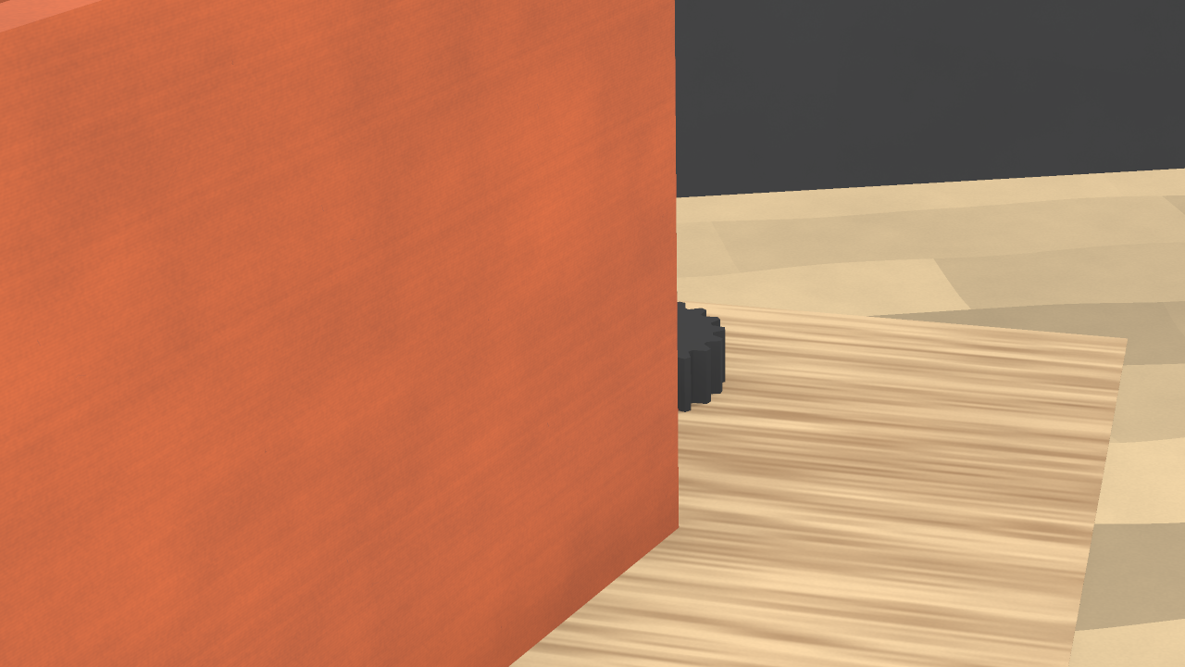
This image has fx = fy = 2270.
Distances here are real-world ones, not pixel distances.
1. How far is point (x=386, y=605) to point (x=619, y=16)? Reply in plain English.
roughly 13.4 centimeters
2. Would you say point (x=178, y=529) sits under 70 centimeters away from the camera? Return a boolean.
true
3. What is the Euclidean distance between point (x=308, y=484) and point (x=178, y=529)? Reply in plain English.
Roughly 3.6 centimeters in a straight line.
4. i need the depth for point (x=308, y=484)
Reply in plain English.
That's 41.6 centimeters.
